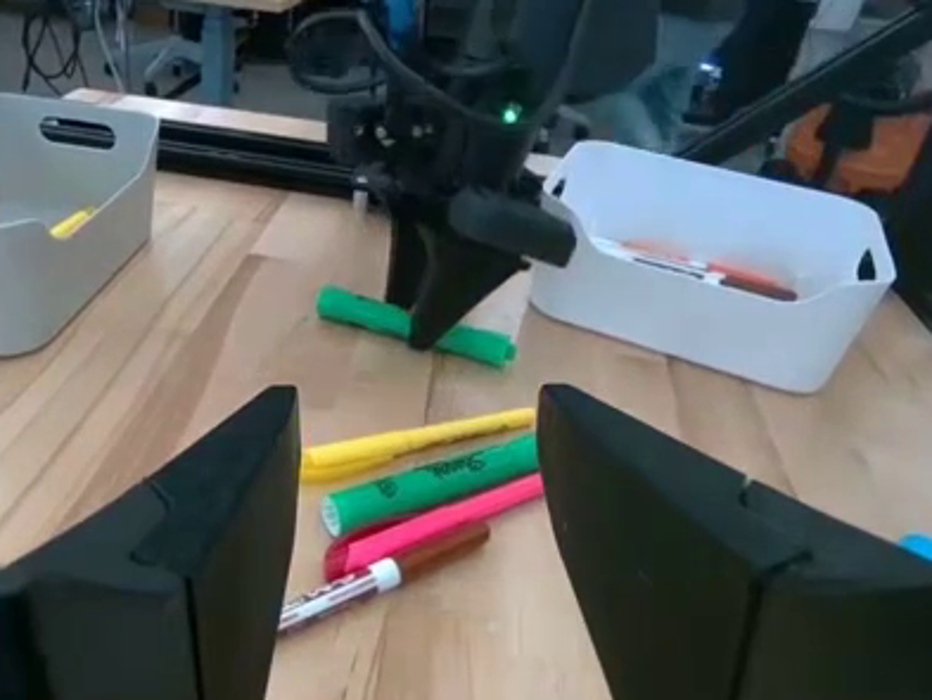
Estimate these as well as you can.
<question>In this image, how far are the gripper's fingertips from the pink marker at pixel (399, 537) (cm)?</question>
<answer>It's 22.0 centimeters.</answer>
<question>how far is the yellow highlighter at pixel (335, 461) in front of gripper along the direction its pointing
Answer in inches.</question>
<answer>Approx. 8.4 inches.</answer>
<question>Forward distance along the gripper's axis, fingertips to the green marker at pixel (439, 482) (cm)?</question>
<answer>Close to 19.1 centimeters.</answer>
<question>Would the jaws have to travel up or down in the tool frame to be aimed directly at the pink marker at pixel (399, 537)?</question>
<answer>For pointing at the pink marker at pixel (399, 537), the required vertical shift in gripper coordinates is down.</answer>
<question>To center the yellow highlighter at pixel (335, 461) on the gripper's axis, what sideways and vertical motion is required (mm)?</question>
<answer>It's 20 millimeters to the left and 141 millimeters down in the gripper's frame.</answer>
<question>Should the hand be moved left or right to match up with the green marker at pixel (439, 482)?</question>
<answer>For the green marker at pixel (439, 482), it's right.</answer>
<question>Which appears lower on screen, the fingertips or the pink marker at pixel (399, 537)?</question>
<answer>The pink marker at pixel (399, 537) is lower in the 2D image.</answer>
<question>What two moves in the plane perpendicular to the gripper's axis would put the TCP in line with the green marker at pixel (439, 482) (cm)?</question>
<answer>In gripper coordinates, pointing the fingers straight at the green marker at pixel (439, 482) calls for a shift of 2.6 centimeters to the right and 13.8 centimeters down.</answer>
